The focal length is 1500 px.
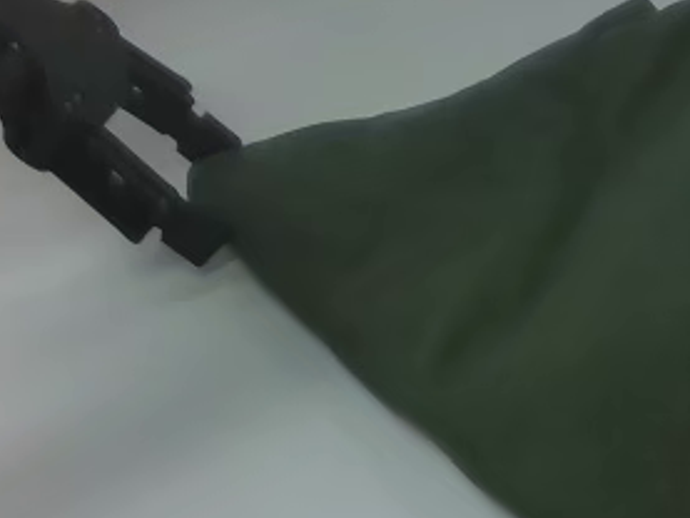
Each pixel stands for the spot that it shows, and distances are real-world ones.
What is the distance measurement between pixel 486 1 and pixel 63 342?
0.891 ft

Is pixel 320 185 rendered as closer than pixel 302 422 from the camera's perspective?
No

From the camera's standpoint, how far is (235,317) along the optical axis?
521 mm

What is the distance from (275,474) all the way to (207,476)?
0.82 inches

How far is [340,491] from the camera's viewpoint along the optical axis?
435 mm

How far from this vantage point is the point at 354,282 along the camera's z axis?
1.701 ft

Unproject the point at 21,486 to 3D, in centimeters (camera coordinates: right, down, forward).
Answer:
(-9.8, 7.0, 46.9)

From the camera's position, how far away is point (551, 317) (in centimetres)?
48.0

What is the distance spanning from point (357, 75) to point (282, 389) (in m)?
0.216

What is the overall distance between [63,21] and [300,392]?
144 millimetres

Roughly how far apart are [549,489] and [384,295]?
0.117 metres

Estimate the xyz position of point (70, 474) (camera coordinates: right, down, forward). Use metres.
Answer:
(-0.083, 0.066, 0.468)

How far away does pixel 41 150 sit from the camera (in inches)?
20.28

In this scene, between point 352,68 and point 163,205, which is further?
point 352,68

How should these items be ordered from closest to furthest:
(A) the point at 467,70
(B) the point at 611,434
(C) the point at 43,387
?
1. (B) the point at 611,434
2. (C) the point at 43,387
3. (A) the point at 467,70

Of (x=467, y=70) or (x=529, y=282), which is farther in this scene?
(x=467, y=70)

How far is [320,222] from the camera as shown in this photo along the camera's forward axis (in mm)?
549

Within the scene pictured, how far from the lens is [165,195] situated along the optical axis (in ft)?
1.795

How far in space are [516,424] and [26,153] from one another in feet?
0.625

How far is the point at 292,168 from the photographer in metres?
0.571

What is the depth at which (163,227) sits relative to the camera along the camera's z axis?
0.546 meters

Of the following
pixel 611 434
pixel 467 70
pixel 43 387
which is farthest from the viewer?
pixel 467 70

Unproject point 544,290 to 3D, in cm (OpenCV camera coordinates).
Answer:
(6.5, 1.0, 49.4)
